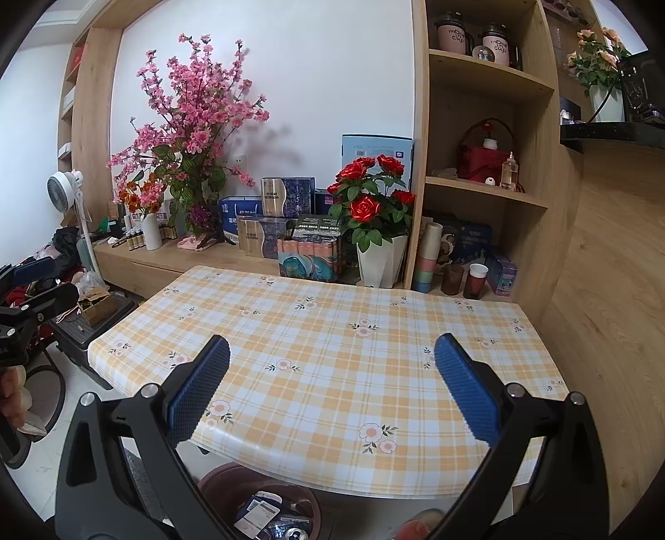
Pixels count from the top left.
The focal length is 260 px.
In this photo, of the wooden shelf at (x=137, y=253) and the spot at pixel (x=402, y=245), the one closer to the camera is the spot at pixel (x=402, y=245).
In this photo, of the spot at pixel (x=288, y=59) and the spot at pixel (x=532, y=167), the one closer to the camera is the spot at pixel (x=532, y=167).
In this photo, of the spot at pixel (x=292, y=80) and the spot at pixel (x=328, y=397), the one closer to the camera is the spot at pixel (x=328, y=397).
